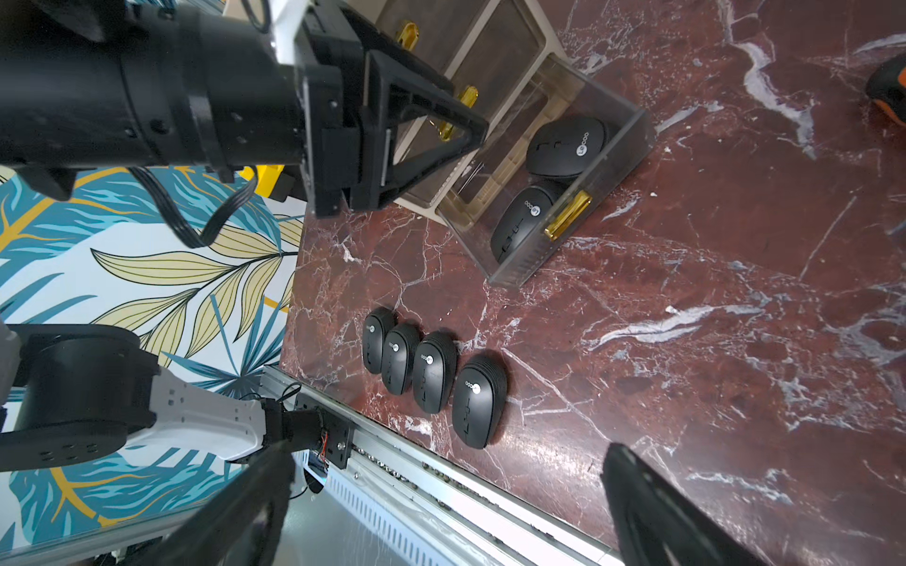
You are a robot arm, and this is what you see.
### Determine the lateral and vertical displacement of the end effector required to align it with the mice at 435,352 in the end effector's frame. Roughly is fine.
Left by 1 centimeter, down by 17 centimeters.

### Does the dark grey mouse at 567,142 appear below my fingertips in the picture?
No.

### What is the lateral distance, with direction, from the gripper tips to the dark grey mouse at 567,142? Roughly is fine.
Right by 12 centimeters.

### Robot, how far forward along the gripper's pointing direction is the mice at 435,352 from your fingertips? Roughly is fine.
26 centimeters.

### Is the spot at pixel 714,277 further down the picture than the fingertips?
No.

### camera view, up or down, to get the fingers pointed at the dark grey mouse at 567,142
Up.

